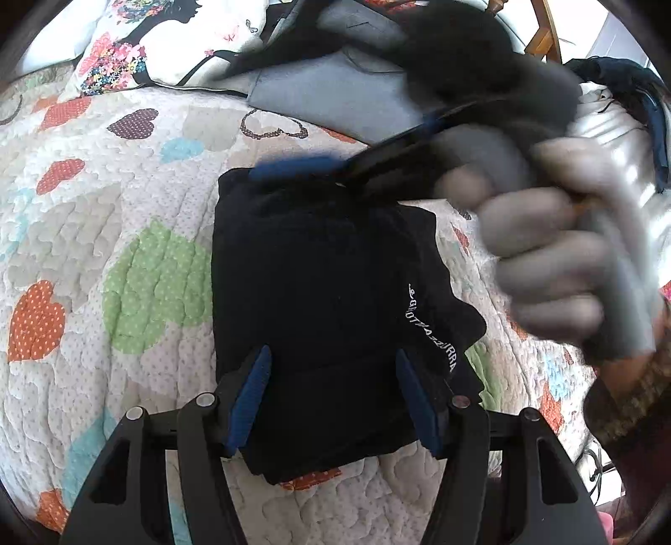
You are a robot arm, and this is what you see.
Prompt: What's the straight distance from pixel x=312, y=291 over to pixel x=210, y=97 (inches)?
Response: 15.5 inches

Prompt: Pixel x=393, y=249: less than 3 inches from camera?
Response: no

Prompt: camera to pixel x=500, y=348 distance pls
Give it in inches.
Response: 10.2 inches

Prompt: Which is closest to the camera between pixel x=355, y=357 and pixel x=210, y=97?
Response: pixel x=355, y=357

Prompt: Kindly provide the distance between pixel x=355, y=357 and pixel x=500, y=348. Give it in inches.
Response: 9.4 inches

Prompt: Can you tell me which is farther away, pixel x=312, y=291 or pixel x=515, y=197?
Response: pixel x=312, y=291

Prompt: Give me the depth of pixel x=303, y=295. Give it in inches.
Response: 5.3 inches

